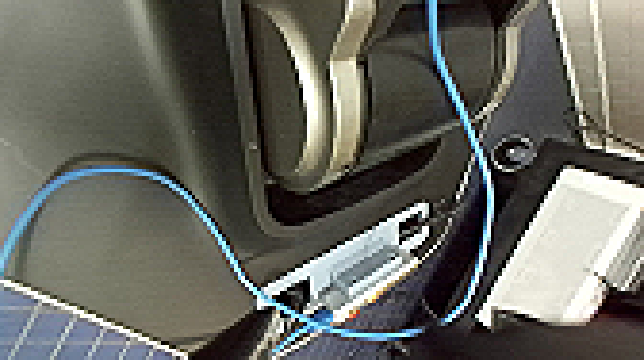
z offset the surface at x=385, y=231 from the surface at x=331, y=120 (cm) = 17.9
z offset the surface at x=281, y=281 from the surface at x=254, y=143 (cm) = 8.2
z offset the surface at x=519, y=86 from the surface at x=178, y=342 (cm) = 88.0
the surface at x=51, y=250 observed depth (cm) = 18.1
3D dist the surface at x=51, y=250 to the surface at x=178, y=342 (cm) = 10.5
